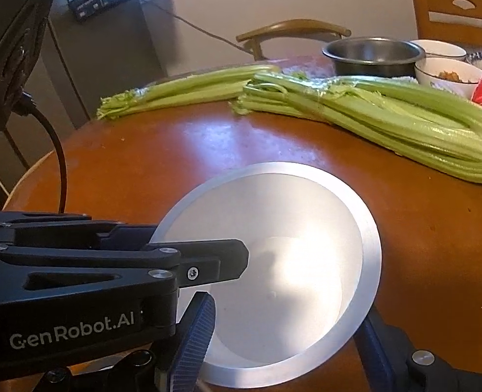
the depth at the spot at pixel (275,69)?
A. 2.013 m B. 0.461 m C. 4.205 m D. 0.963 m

B

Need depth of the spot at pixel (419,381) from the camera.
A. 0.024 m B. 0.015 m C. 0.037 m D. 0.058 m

D

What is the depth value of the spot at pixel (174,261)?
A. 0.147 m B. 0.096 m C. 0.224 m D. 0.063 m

B

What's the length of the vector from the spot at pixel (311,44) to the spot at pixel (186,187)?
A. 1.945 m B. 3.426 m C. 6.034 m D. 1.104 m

D

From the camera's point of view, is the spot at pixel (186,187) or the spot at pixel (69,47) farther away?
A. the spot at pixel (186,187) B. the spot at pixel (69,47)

B

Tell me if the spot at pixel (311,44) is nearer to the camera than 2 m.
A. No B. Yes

B

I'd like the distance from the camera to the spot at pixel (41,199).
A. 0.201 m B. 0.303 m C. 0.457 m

C

